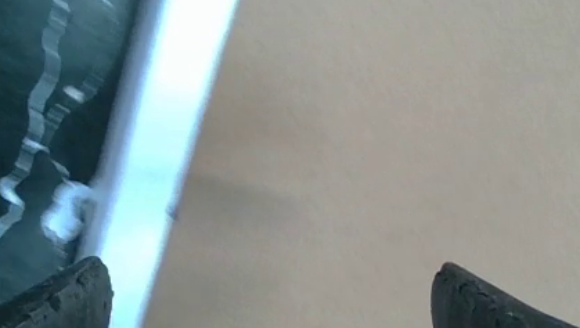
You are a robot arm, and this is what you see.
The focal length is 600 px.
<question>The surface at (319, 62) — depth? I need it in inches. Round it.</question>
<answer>Roughly 8 inches from the viewpoint.</answer>
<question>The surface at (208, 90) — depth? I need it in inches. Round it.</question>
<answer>Roughly 7 inches from the viewpoint.</answer>
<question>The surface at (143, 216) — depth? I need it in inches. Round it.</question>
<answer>Roughly 7 inches from the viewpoint.</answer>
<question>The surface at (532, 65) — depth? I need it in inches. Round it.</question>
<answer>Roughly 9 inches from the viewpoint.</answer>
